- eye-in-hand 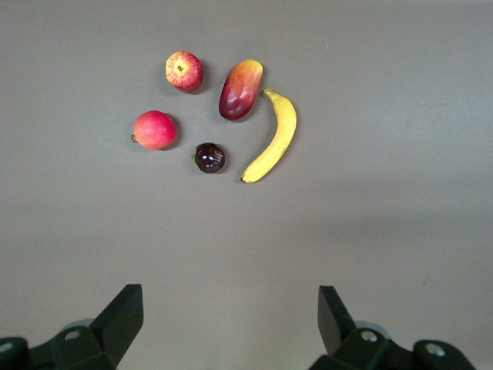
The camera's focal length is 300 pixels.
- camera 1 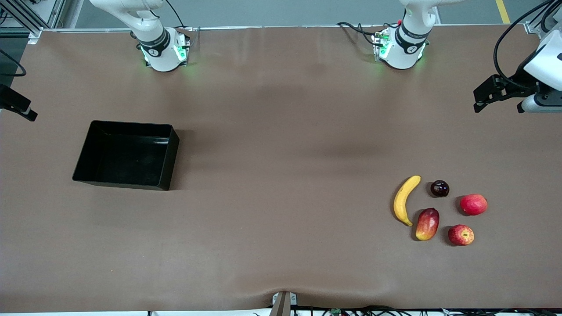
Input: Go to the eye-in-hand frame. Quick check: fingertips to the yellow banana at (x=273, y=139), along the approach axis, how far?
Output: 42.9 cm
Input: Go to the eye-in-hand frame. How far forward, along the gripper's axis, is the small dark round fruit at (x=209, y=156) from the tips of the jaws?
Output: 41.8 cm
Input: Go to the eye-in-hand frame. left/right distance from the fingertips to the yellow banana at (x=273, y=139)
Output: 5.8 cm to the right
